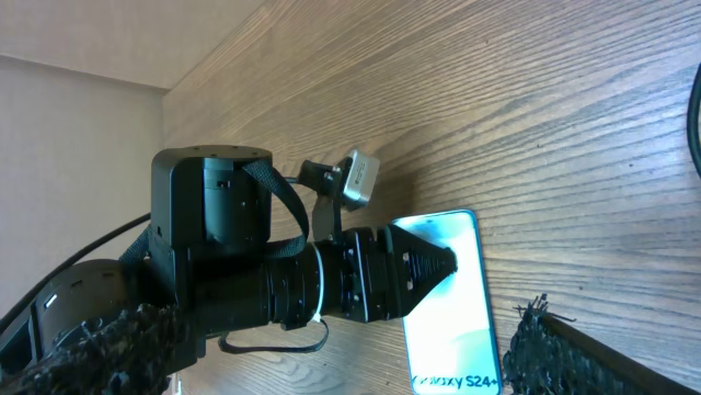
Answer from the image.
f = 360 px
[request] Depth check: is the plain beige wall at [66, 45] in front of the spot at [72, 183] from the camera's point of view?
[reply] yep
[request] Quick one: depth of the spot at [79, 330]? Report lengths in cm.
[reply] 17.3 cm
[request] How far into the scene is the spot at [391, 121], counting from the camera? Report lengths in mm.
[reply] 373 mm
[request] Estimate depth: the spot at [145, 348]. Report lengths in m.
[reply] 0.082 m
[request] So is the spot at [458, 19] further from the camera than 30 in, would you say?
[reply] nope
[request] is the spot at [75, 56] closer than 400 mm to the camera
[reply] nope
